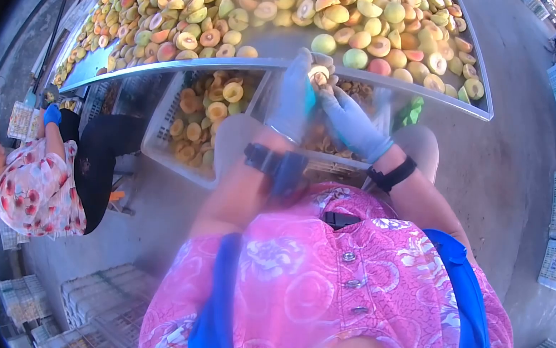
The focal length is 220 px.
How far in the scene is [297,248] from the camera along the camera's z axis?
8.12 inches

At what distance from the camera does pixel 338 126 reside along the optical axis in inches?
12.45

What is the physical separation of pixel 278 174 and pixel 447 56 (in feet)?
1.838

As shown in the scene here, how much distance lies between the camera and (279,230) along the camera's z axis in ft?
0.774

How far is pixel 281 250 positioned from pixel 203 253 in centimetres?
8.6

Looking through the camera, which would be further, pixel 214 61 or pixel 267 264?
pixel 214 61

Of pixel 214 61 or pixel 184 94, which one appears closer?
pixel 214 61

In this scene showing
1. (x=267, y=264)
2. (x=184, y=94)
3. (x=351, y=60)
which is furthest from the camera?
(x=184, y=94)

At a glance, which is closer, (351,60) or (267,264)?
(267,264)

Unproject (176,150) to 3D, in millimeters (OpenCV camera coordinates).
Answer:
(-384, -91, 765)

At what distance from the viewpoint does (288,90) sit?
1.060 ft

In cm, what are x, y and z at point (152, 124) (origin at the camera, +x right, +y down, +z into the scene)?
(-45.4, -17.9, 68.3)

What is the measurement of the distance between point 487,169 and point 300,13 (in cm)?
102.9

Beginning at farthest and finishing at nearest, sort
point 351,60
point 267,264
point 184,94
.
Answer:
point 184,94 > point 351,60 > point 267,264

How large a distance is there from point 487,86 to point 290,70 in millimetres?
553

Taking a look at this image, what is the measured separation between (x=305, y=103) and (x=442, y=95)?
353mm

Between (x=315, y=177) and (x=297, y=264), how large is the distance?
63.6 cm

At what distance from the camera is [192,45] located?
1.598ft

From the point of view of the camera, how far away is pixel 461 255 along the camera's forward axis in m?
0.177

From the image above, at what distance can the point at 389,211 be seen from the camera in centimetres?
32.4

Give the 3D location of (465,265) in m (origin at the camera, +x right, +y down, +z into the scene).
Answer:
(0.211, 0.104, 0.164)

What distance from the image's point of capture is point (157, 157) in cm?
66.6

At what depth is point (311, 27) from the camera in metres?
0.499
